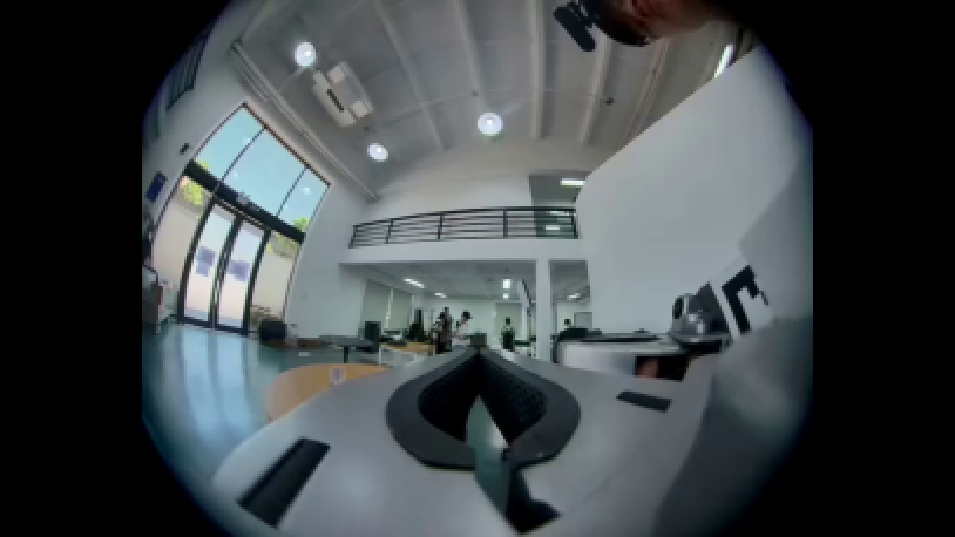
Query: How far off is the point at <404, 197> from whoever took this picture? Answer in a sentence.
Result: The camera sees the point at <404, 197> at a depth of 4.0 m.
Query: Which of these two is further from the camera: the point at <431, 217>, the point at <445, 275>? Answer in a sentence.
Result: Out of the point at <431, 217> and the point at <445, 275>, the one further from the camera is the point at <445, 275>.
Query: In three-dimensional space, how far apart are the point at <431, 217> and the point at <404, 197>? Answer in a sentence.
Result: Going straight from the point at <431, 217> to the point at <404, 197> covers 1.3 m.
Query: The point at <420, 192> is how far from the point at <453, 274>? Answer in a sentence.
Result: The actual distance between the point at <453, 274> and the point at <420, 192> is close to 2.4 m.
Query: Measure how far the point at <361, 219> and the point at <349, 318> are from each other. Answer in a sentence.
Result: Taking depth into account, the point at <361, 219> and the point at <349, 318> are 3.0 m apart.
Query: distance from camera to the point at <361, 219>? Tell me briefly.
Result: The depth of the point at <361, 219> is 4.2 m.
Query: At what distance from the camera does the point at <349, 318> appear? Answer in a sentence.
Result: Looking through the camera, the point at <349, 318> is about 3.9 m away.
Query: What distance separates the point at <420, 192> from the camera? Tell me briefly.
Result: The point at <420, 192> is at a depth of 3.9 m.
